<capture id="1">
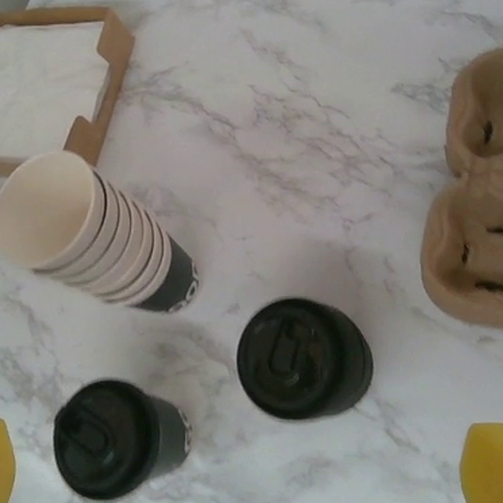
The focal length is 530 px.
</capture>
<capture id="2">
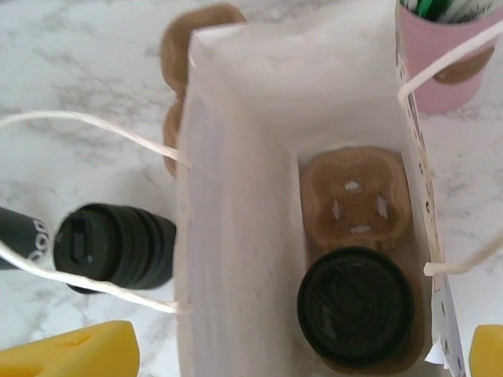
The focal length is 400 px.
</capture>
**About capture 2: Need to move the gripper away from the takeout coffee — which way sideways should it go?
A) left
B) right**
A)

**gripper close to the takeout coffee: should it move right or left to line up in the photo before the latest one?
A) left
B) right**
A)

